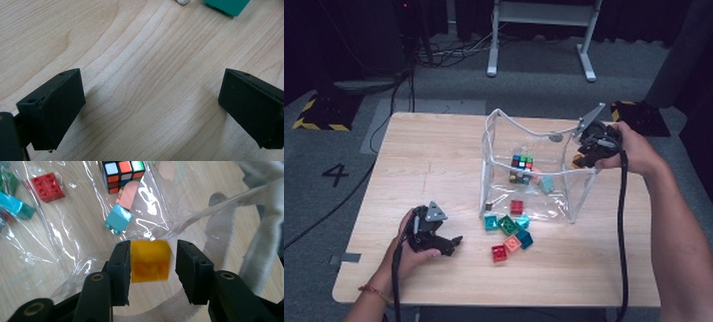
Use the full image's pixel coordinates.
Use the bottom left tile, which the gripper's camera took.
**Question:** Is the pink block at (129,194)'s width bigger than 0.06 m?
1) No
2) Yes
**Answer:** 1

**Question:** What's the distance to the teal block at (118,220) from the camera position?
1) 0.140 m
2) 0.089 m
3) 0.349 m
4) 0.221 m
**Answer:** 4

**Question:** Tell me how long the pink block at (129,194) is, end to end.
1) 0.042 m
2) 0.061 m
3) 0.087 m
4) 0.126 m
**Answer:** 1

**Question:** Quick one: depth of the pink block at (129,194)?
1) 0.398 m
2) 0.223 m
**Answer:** 2

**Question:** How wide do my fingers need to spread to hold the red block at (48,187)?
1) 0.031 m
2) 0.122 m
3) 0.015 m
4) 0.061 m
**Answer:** 1

